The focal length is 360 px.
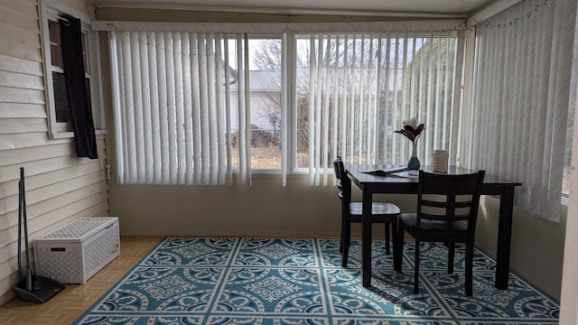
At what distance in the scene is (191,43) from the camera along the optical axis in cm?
363

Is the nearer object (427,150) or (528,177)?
(528,177)

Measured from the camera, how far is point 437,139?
146 inches

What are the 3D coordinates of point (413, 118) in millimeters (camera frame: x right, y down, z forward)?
(1102, -389, 3207)

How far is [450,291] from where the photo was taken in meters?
2.66

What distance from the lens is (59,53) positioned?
3154 mm

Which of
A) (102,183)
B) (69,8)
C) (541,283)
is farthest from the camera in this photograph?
(102,183)

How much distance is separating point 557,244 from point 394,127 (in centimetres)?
171

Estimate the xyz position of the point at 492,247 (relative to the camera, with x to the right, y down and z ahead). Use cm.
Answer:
(189, 79, 335)

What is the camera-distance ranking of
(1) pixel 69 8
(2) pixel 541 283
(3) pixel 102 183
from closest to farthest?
(2) pixel 541 283 → (1) pixel 69 8 → (3) pixel 102 183

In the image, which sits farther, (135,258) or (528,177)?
(135,258)

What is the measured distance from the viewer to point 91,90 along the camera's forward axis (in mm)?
3643

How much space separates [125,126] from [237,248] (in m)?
1.70

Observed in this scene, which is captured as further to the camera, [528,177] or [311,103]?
[311,103]

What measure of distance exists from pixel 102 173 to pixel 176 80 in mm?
1250

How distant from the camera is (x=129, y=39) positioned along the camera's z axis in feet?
11.9

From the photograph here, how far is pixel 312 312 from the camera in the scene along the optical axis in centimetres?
236

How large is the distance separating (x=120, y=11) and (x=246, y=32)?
132 cm

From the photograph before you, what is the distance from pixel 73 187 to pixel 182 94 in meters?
1.33

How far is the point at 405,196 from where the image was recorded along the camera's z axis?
3.89m

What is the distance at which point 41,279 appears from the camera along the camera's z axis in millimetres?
2713

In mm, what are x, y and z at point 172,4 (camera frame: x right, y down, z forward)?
(-1152, -1573, 3586)

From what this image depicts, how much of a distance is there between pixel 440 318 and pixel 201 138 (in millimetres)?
2655
